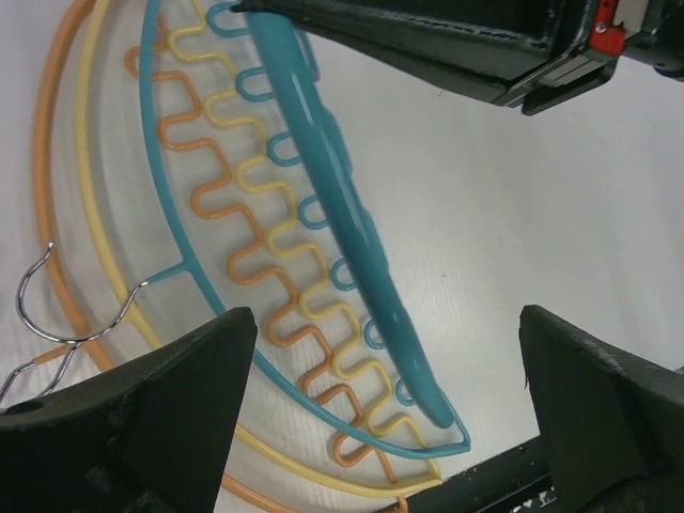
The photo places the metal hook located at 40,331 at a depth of 9.7 inches.
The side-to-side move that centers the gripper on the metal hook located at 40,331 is 7.3 inches left.
